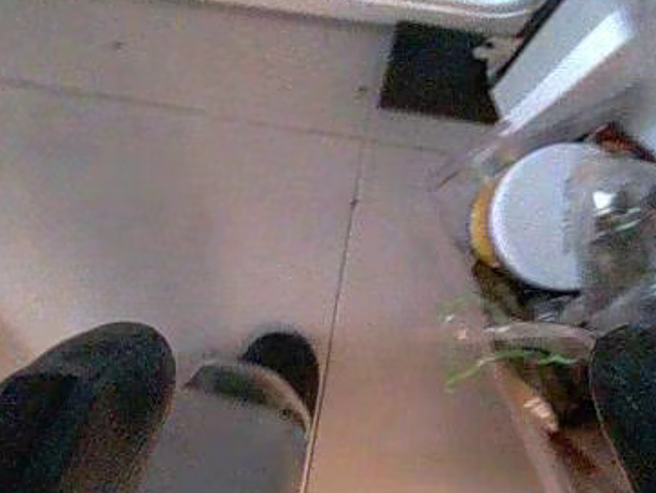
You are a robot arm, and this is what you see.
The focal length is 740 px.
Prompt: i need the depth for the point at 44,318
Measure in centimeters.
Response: 61.3

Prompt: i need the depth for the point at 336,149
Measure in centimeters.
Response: 60.6

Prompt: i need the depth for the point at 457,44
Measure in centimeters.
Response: 55.7

